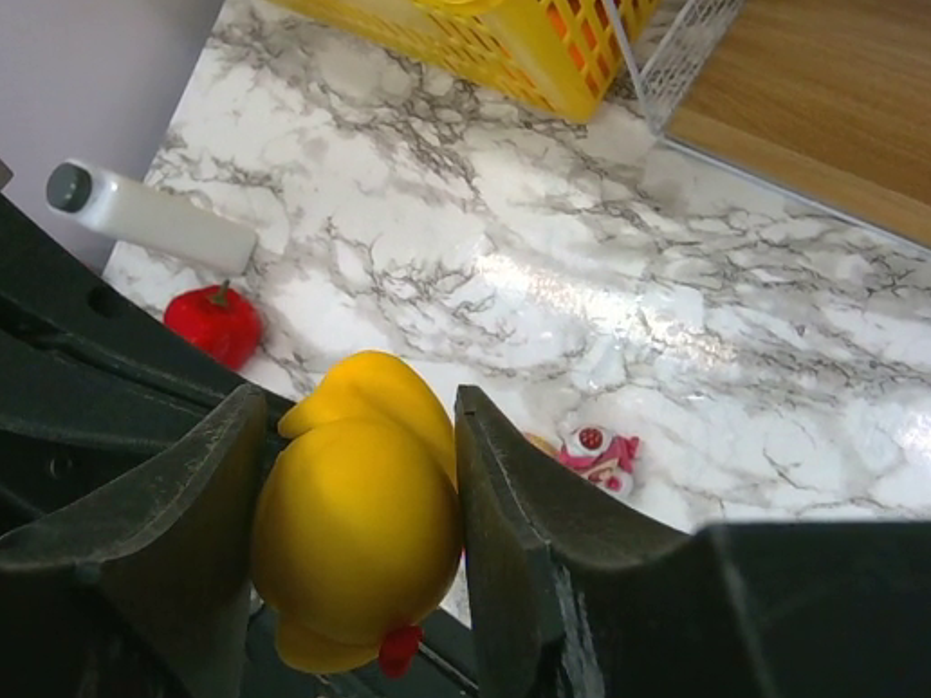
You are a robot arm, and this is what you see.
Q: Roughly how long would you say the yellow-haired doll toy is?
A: 62 millimetres
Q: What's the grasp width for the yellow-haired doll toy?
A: 36 millimetres
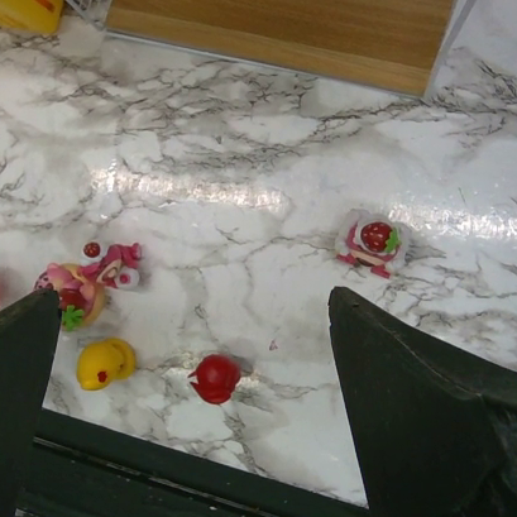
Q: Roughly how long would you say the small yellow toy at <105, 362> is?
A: 54 millimetres
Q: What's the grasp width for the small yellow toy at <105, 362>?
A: 36 millimetres
